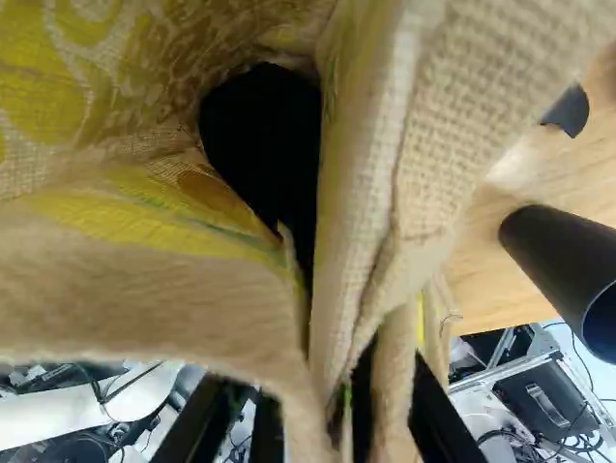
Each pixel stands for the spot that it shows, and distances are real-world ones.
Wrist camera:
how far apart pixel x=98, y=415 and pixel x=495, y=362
0.922 meters
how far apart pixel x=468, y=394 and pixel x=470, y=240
0.501 meters
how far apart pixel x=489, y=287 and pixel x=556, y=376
0.470 meters
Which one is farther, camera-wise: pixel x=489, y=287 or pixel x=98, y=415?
pixel x=98, y=415
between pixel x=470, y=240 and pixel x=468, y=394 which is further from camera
pixel x=468, y=394
